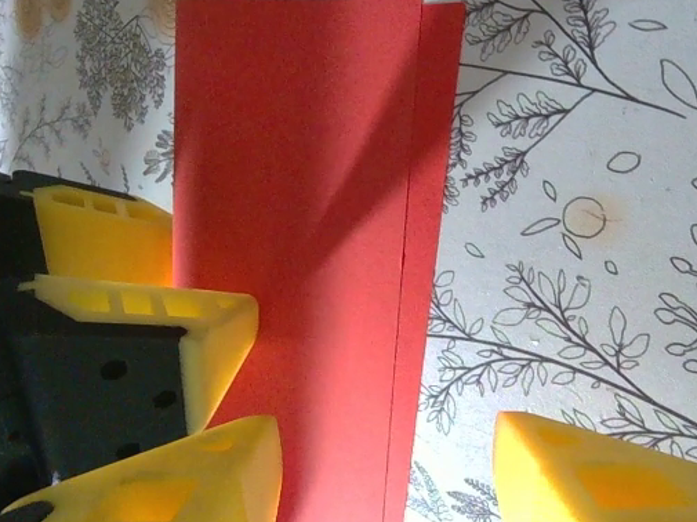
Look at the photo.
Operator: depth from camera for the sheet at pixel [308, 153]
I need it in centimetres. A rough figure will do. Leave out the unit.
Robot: 15
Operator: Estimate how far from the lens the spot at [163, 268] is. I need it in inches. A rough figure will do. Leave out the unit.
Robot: 8
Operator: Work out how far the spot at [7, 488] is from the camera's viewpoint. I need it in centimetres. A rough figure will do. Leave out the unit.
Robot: 14
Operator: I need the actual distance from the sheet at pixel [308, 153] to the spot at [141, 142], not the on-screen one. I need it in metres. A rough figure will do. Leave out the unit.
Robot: 0.11
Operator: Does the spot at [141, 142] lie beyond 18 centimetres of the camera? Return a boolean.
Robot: True
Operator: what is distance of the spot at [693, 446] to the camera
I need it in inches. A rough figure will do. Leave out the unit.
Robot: 4
